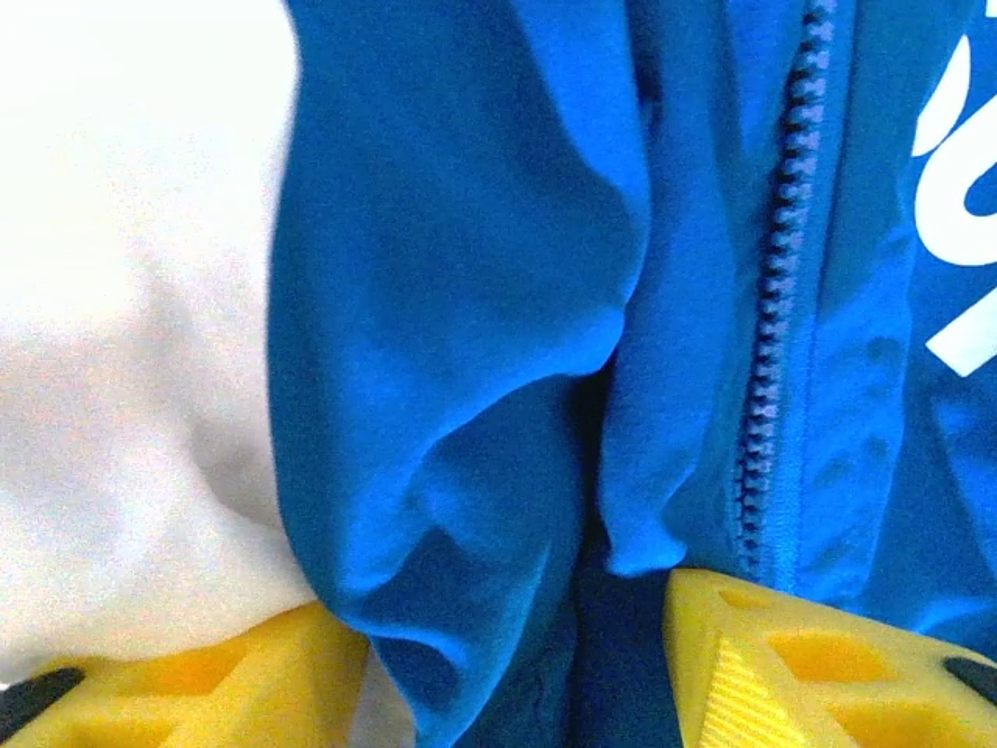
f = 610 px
How far must the end effector travel sideways and vertically to aim directly at the jacket at column 469, row 312, in cm?
left 0.5 cm, up 4.9 cm
